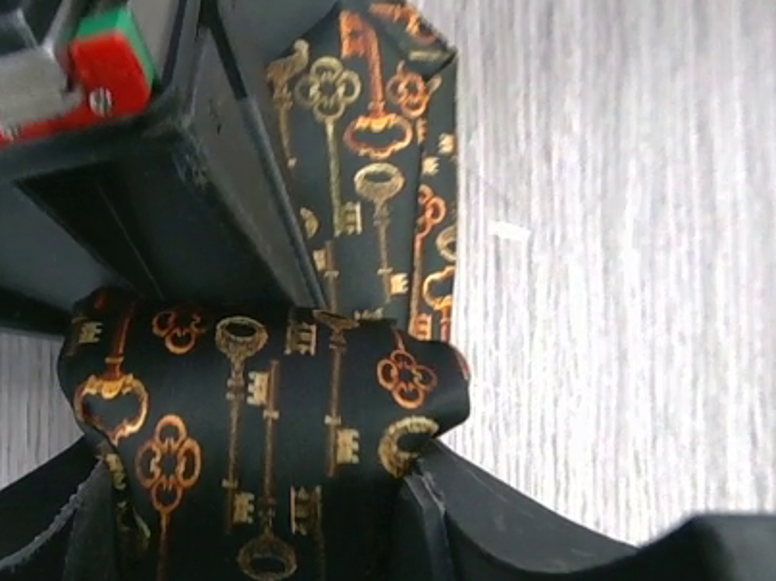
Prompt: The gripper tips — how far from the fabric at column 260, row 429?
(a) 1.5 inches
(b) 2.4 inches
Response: (a) 1.5 inches

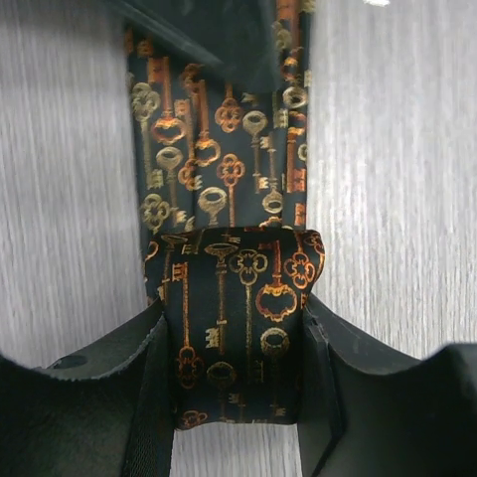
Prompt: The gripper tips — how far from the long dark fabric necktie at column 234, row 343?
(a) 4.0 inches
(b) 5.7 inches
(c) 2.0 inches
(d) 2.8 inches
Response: (c) 2.0 inches

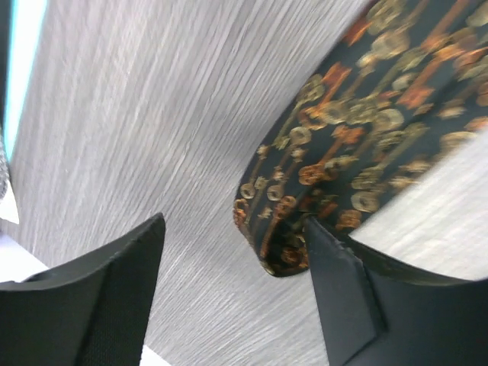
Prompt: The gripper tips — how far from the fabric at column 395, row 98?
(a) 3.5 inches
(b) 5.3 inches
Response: (a) 3.5 inches

